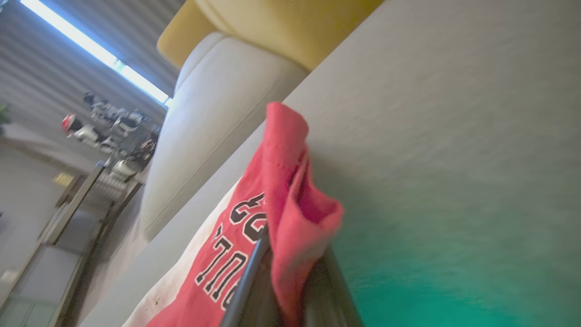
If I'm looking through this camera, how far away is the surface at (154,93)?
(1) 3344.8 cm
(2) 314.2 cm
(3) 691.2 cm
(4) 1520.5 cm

(2)

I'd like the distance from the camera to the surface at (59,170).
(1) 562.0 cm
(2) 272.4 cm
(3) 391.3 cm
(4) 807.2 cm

(2)

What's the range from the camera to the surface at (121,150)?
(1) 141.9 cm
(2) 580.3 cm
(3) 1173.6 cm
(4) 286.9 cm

(4)

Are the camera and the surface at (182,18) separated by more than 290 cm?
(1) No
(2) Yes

(1)

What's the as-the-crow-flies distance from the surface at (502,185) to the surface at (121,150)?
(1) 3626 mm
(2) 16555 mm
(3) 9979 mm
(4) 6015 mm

(1)

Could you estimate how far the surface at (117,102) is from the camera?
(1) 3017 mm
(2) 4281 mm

(1)

